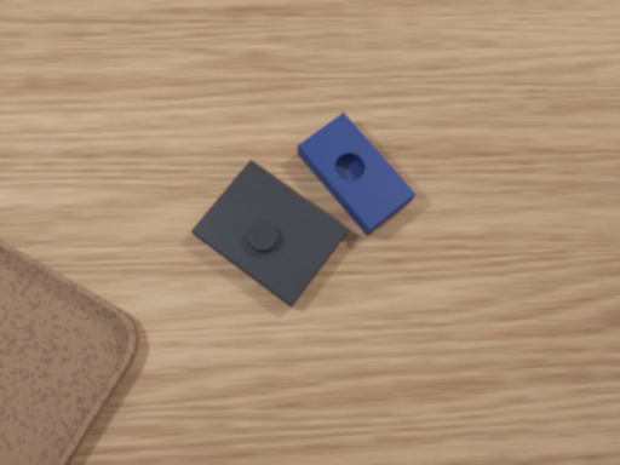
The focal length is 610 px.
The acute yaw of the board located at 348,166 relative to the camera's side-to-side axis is 51°.
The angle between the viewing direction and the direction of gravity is 16°.
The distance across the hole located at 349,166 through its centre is 0.9in.
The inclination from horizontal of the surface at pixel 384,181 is 0°.
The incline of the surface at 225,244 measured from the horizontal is 0°.
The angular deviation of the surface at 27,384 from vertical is 90°.
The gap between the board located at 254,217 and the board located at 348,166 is 0.4in.
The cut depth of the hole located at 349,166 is 0.5in.
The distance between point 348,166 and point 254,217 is 3.4in.
